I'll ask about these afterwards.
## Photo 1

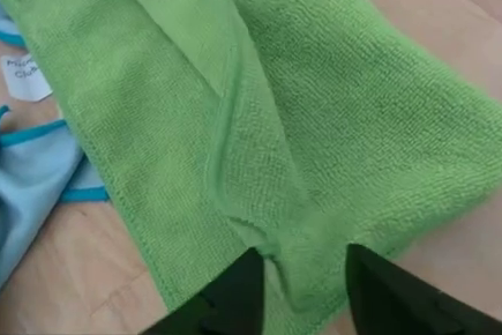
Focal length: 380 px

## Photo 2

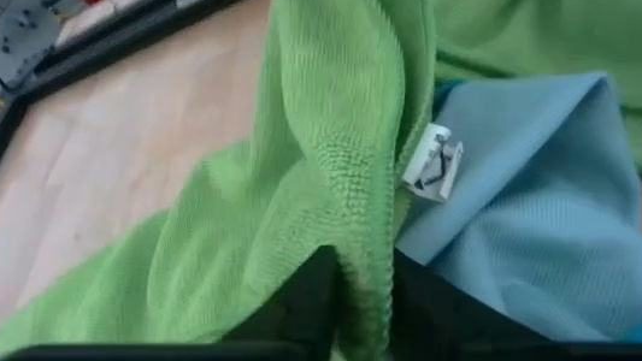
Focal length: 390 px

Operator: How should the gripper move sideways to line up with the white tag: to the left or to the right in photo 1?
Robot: left
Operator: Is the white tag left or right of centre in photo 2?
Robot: right
